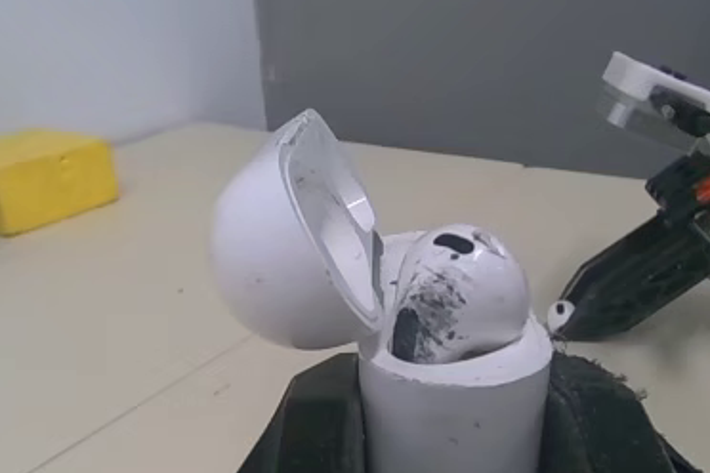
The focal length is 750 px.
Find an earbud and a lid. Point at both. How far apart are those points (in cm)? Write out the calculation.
Earbud: pixel (460, 294), depth ≈ 7.4 cm
Lid: pixel (294, 239), depth ≈ 7.2 cm
Difference across the image ≈ 1.7 cm
Depth difference = 7.4 - 7.2 = 0.2 cm
Total distance = sqrt(difference across the image^2 + depth difference^2) = sqrt(1.7^2 + 0.2^2) = 1.7 cm
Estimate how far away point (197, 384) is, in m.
0.340
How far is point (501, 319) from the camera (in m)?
0.075
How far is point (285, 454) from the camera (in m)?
0.070
